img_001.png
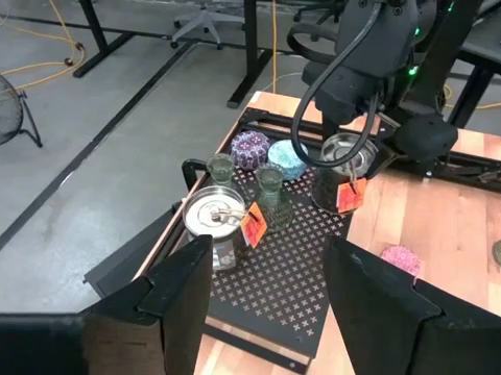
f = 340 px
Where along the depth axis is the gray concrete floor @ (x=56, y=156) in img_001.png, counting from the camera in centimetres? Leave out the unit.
202
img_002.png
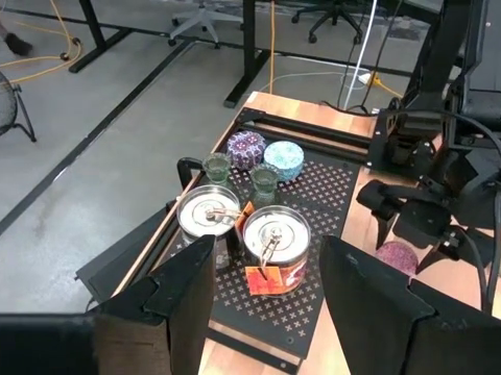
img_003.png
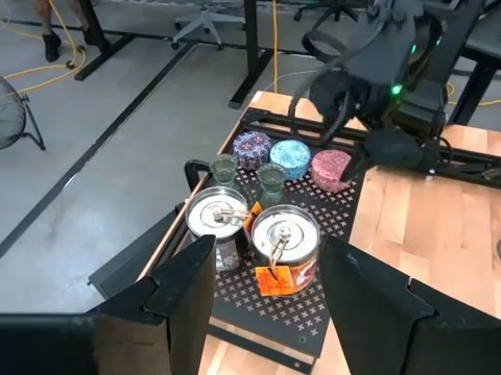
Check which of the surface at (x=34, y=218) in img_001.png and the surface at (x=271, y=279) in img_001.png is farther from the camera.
surface at (x=34, y=218) in img_001.png
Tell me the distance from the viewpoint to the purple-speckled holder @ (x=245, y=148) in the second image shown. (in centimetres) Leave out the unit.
54
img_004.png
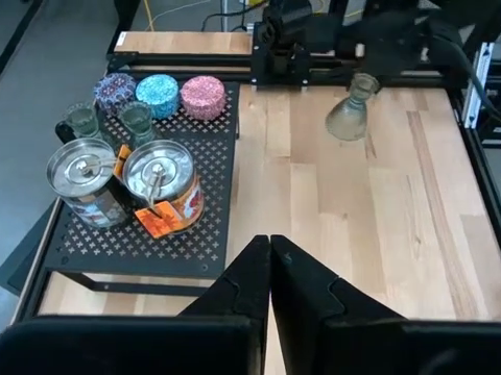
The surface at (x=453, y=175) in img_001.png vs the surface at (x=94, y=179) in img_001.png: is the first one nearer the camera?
yep
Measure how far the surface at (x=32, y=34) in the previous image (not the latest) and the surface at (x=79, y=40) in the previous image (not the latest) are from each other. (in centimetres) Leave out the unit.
62
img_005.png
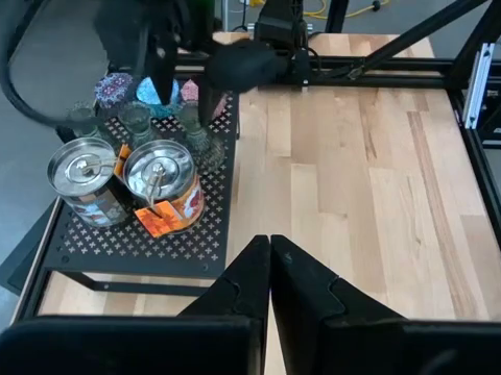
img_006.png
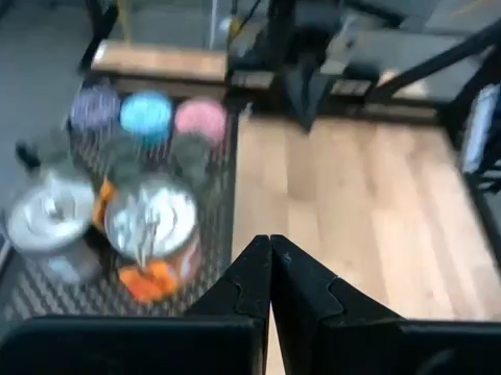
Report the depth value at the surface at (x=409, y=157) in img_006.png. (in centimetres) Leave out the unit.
66
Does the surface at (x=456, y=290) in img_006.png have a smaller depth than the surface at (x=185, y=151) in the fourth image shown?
nope
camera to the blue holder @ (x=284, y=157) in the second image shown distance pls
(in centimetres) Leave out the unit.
53
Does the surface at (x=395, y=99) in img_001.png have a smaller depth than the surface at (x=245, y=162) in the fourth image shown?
yep
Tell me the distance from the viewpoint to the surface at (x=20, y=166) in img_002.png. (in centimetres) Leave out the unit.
191
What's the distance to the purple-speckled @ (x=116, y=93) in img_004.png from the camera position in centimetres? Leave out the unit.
48
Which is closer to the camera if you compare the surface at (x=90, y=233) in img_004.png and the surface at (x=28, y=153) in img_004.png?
surface at (x=90, y=233) in img_004.png
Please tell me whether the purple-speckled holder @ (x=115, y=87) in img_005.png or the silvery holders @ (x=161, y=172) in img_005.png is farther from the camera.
purple-speckled holder
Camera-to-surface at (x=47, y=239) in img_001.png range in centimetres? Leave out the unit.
162
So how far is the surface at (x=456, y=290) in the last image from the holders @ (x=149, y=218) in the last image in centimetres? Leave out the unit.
48
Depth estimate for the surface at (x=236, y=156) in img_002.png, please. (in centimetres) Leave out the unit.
54
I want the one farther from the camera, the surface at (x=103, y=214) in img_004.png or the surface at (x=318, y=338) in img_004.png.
surface at (x=103, y=214) in img_004.png
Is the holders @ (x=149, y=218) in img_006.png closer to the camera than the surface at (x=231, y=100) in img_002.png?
yep
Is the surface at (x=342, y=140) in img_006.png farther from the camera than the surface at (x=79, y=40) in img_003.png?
nope
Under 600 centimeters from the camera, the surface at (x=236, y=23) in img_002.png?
yep
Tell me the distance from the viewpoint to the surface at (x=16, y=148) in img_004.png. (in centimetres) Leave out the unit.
168
